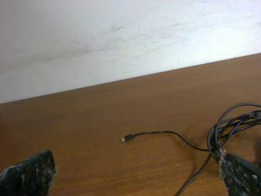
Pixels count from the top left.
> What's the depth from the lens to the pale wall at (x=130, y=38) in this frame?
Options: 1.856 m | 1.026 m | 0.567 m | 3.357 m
0.567 m
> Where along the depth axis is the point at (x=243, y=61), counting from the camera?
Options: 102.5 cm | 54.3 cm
54.3 cm
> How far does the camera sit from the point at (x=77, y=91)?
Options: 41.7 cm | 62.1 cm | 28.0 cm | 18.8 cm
62.1 cm
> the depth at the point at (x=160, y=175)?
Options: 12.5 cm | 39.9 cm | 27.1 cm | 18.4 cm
27.1 cm
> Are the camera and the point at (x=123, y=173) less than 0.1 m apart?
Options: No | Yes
No
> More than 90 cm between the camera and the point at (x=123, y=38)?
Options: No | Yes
No
